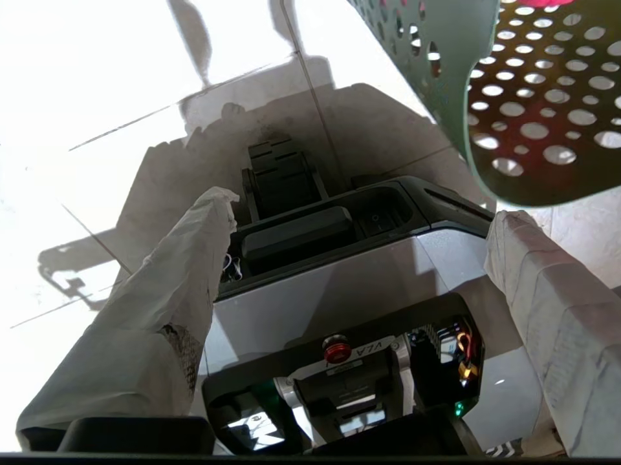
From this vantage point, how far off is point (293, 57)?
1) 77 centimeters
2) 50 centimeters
2
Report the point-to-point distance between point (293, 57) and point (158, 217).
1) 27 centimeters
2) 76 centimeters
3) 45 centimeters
1
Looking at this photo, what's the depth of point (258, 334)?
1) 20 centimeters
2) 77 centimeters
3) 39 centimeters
3
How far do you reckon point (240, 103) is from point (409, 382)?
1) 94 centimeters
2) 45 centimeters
2
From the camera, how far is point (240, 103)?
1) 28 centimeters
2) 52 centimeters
2
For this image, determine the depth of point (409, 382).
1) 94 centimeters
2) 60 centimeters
2
